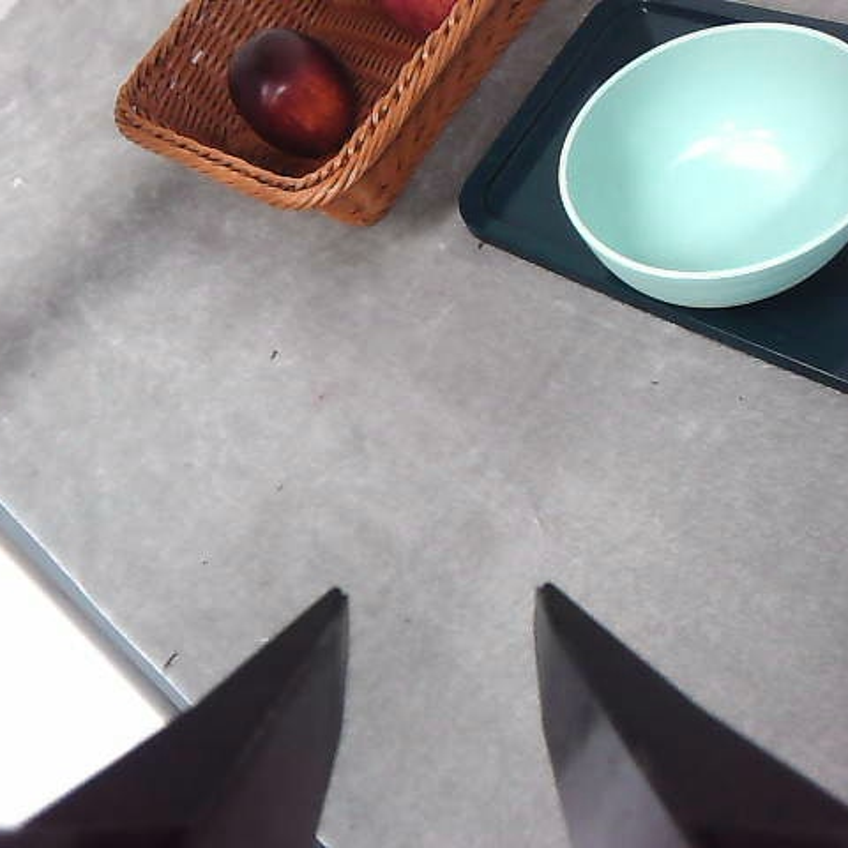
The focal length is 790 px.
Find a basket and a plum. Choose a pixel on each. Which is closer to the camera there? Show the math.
Basket: pixel (355, 168), depth ~ 36.4 cm
Plum: pixel (292, 90), depth ~ 41.5 cm
Comparison: 36.4 < 41.5
Closer to the camera: basket
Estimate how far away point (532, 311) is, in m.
0.371
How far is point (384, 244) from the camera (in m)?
0.422
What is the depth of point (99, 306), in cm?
48.4
